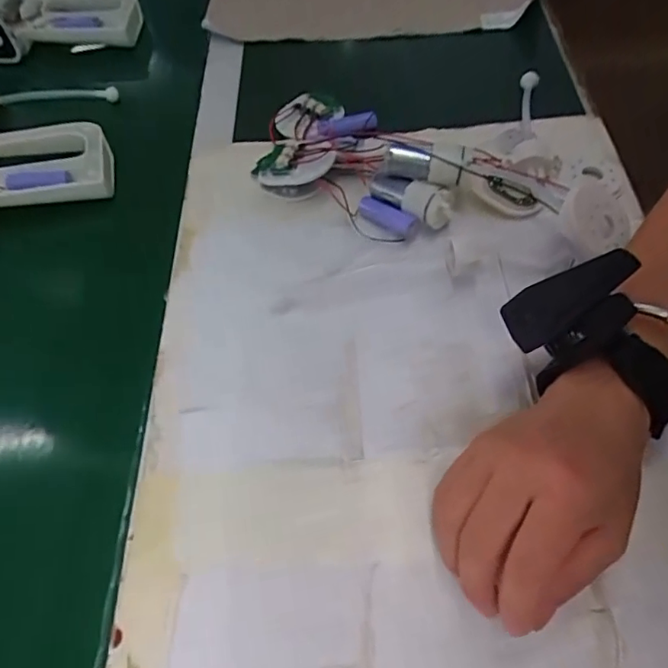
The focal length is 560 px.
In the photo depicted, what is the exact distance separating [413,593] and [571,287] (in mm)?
176

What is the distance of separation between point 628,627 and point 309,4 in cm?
66.0

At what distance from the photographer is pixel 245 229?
425 millimetres

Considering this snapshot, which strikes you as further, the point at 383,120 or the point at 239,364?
the point at 383,120

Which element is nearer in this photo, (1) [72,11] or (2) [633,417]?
(2) [633,417]

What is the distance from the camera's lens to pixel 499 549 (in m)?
0.240

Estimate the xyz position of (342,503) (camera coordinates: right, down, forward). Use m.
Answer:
(0.005, 0.093, 0.305)

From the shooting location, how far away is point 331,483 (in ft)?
1.016

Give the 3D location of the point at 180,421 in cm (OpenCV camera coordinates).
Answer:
(-9.1, 5.2, 33.0)

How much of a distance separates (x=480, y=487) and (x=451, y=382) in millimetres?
97

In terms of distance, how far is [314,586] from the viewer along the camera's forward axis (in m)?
0.285

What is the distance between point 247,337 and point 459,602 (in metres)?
0.197

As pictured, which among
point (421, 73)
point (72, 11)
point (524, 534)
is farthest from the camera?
point (72, 11)

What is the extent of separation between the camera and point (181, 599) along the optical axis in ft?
0.928

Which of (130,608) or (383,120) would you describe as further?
(383,120)

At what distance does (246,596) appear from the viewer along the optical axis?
283 mm

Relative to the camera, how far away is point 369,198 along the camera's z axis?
41.2cm

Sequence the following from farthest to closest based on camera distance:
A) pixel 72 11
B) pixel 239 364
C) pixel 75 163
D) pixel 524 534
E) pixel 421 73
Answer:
pixel 72 11
pixel 421 73
pixel 75 163
pixel 239 364
pixel 524 534

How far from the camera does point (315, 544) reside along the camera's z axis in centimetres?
29.6

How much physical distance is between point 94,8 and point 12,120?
0.165 meters

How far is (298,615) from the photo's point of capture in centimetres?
27.7

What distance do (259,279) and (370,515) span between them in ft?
0.578

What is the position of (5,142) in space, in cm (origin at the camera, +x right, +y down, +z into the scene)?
(-29.2, -17.0, 49.3)
